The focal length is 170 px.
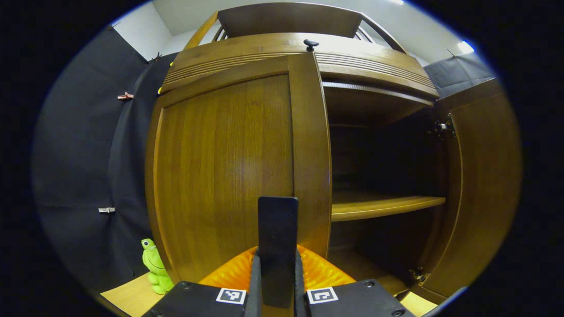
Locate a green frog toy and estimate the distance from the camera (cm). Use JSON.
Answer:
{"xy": [154, 266], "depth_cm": 25.4}

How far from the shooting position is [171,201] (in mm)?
197

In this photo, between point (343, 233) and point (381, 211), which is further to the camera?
point (343, 233)

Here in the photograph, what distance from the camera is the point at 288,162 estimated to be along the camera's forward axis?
6.16 inches

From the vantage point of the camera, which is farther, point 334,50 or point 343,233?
point 343,233

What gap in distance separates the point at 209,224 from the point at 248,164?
10.3 cm

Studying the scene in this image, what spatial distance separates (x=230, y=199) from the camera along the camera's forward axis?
0.169 meters

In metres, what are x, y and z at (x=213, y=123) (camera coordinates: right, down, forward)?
(-0.087, -0.052, 0.195)

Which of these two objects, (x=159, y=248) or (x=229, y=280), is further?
(x=159, y=248)

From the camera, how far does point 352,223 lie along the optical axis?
0.551 meters

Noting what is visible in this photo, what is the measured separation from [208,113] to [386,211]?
29.9 centimetres

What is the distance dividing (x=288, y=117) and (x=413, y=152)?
34.7 centimetres

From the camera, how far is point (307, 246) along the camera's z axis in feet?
0.427

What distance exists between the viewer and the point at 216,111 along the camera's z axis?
0.647 feet

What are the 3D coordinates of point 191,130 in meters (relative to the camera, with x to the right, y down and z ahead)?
(-0.125, -0.046, 0.203)

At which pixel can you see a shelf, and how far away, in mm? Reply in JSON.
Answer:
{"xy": [384, 204], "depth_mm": 231}

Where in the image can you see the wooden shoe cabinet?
(301, 39)

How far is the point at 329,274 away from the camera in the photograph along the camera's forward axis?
0.076 metres

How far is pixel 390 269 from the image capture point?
0.297m

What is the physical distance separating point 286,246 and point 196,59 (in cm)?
38.0
